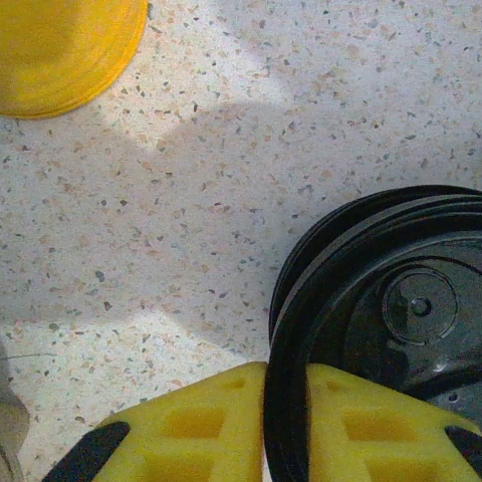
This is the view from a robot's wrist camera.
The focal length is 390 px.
Slicing the image top to bottom at a point between the top black lid near 431,331 and the yellow utensil cup near 44,45, would the yellow utensil cup near 44,45 be in the right or left half?
left

If I tell someone standing where the camera is to look left of the top black lid near 431,331 to find the yellow utensil cup near 44,45, is that correct advice?
yes

